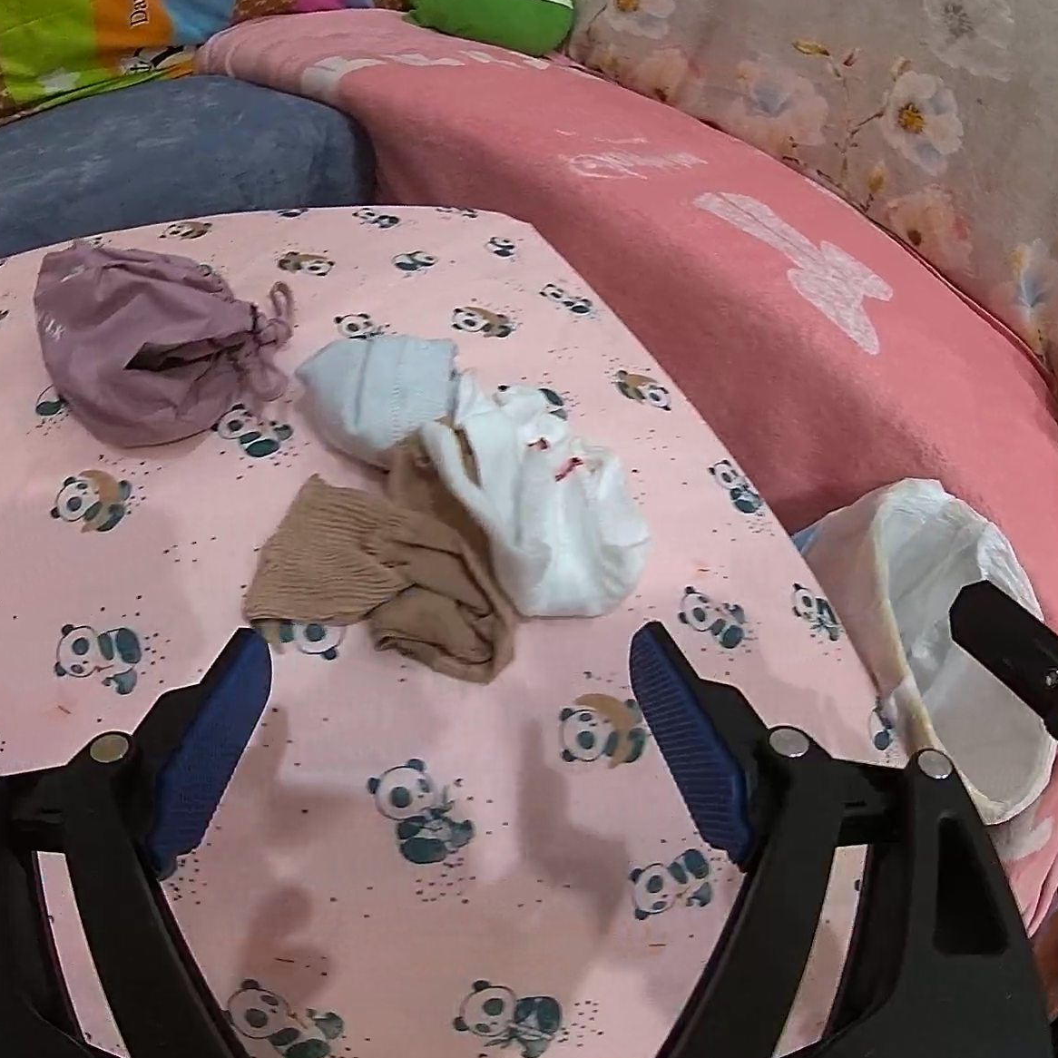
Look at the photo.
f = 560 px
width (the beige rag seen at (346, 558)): 48 millimeters
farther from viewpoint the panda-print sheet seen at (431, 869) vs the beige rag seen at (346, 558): the beige rag
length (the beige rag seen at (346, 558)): 90 millimeters
